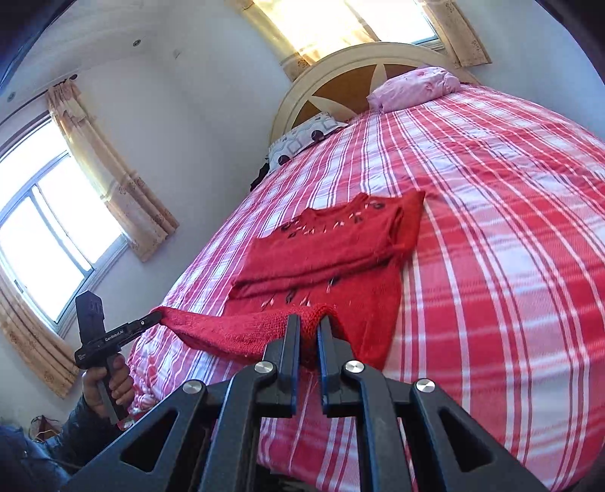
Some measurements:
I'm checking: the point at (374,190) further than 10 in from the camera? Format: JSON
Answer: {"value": true}
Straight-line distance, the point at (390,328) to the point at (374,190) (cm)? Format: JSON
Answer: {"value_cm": 36.0}
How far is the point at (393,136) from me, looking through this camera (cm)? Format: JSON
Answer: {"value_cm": 70.6}
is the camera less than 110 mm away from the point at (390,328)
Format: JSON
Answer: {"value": false}
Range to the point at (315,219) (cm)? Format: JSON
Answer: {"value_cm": 53.2}
